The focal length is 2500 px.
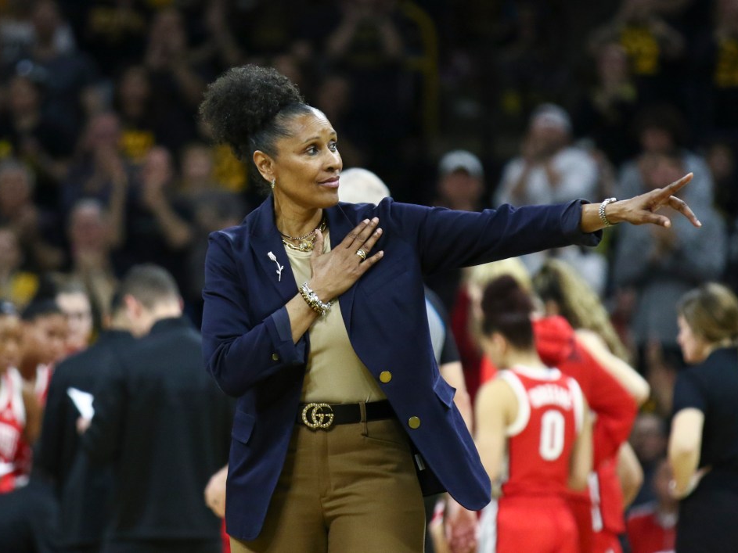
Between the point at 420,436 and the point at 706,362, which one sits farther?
the point at 706,362

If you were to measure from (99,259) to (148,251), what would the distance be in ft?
3.52

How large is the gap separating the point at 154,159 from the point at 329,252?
534 inches

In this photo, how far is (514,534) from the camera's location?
403 inches

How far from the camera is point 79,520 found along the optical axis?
1198 cm

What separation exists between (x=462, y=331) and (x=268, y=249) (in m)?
8.66

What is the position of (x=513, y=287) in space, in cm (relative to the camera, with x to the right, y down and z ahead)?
(61, 5, 1054)

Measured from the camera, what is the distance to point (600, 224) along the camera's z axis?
21.5 ft

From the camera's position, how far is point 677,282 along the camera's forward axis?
18.6m

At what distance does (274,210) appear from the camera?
24.4 feet

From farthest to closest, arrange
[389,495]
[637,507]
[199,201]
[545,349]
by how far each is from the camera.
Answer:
[199,201] > [637,507] > [545,349] > [389,495]

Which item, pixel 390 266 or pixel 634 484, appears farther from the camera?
pixel 634 484

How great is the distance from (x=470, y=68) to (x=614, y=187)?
5.27 metres

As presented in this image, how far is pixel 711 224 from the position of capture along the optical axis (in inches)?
738

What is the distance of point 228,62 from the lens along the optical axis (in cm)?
2323

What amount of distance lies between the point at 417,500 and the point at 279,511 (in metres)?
0.38

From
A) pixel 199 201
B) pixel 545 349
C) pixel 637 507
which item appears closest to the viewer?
pixel 545 349

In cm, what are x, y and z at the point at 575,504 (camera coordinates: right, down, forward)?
(89, 98, 1073)

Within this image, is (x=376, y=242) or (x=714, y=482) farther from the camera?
(x=714, y=482)

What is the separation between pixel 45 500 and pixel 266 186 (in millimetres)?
5061

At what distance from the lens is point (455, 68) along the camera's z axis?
2545 centimetres

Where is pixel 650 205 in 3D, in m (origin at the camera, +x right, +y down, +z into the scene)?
(0.73, -0.18, 6.45)

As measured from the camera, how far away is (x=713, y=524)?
424 inches
